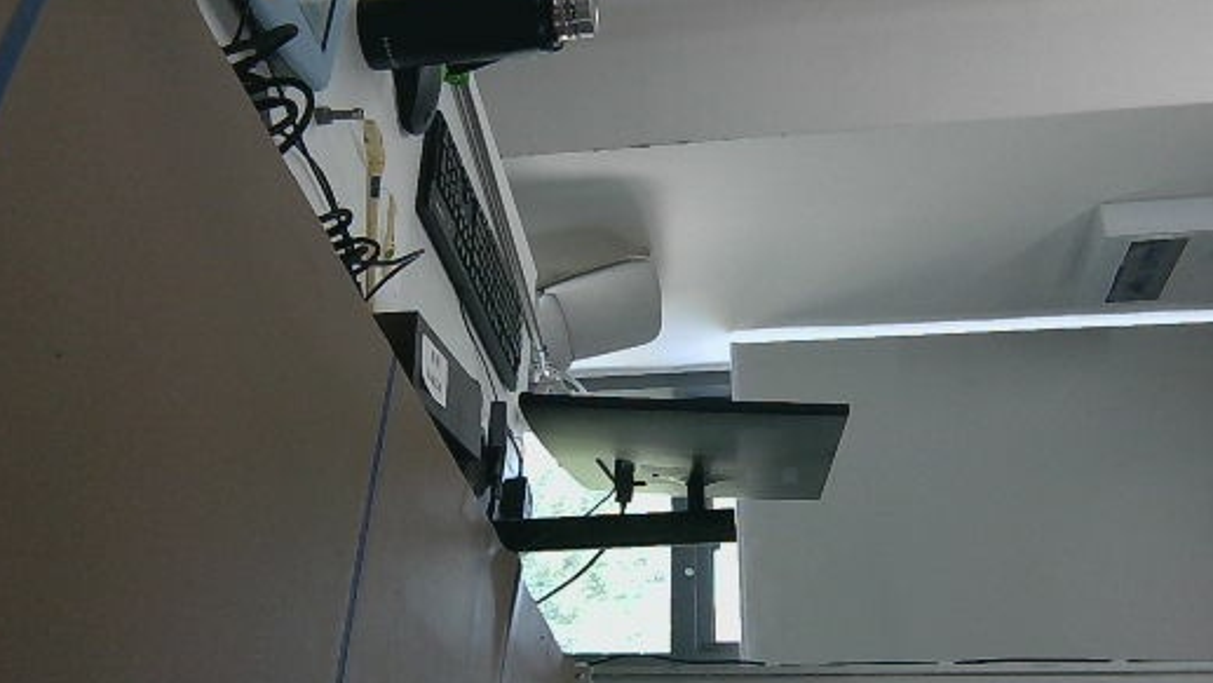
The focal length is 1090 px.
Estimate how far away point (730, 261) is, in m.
2.700
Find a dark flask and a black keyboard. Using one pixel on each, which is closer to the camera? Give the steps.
Dark flask: at (472, 24), depth ≈ 103.2 cm
Black keyboard: at (451, 217), depth ≈ 127.4 cm
Depths: 103.2 < 127.4
Closer: dark flask
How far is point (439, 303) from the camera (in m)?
1.284
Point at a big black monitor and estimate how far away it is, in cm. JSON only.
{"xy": [698, 451], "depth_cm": 117.1}
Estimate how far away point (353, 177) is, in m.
1.018
